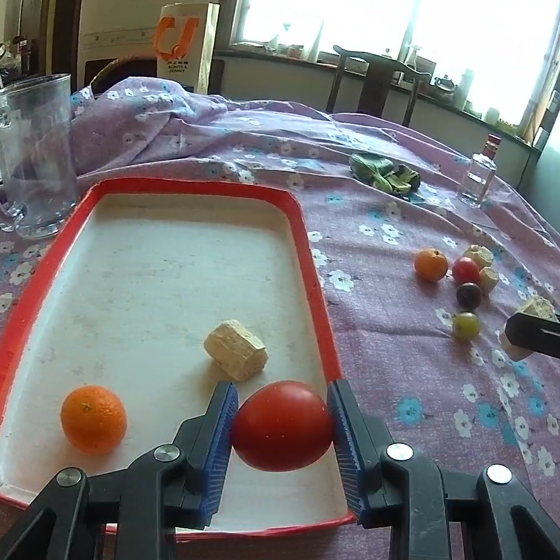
**Is the red-rimmed white tray located at (147,280) neither left of the centre nor in the exact middle of the photo?**
no

**If the red tomato located at (282,426) were perfectly sharp in this shot, would any blur on the beige corn-cob chunk come from it being in front of the focus or behind the focus?**
behind the focus

**Suppose a leash fixed at the camera lets a toy go as far as the beige corn-cob chunk at most. Could the toy get to the red tomato located at (282,426)?**
yes

